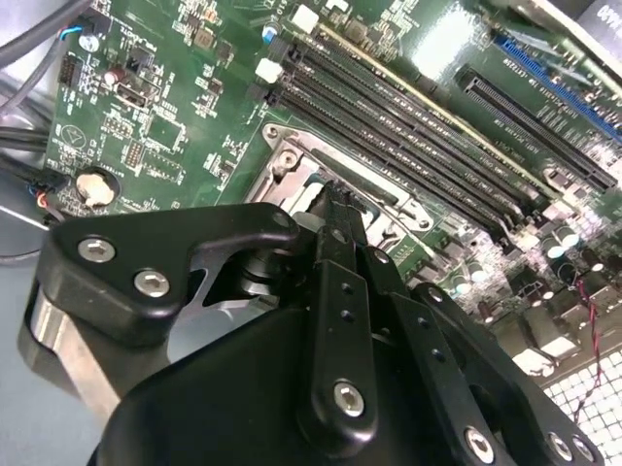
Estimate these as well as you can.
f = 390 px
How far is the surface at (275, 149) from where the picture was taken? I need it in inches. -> Looks like 7.3 in.
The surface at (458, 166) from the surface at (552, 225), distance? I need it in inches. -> It's about 2.1 in.
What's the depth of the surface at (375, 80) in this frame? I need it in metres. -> 0.164 m from the camera.
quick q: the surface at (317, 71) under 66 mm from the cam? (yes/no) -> no
